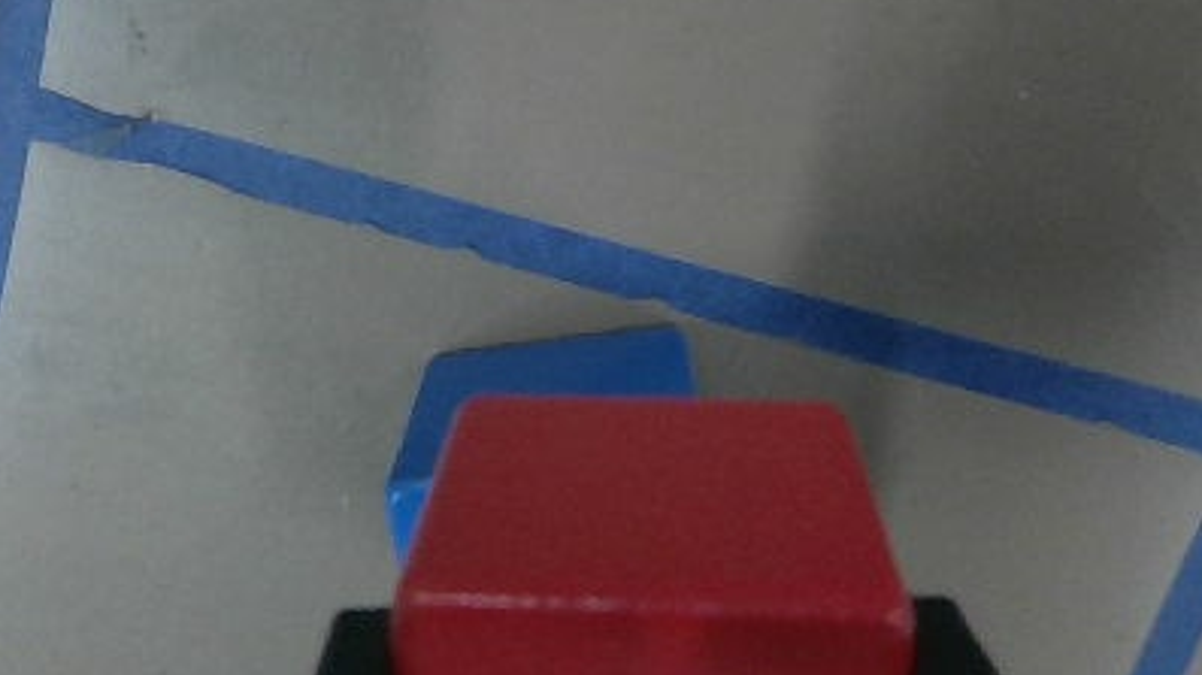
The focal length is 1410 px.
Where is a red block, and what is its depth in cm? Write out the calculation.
Pixel: (655, 612)
Endpoints: (395, 647), (909, 647)
Span in the image = 909 - 395 = 514 px
Real span: about 4.8 cm
Distance = focal length * real span / span in the image = 1410 * 4.8 / 514 = 13.2 cm
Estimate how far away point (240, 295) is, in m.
0.261
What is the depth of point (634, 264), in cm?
25.5
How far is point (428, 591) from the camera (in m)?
0.132
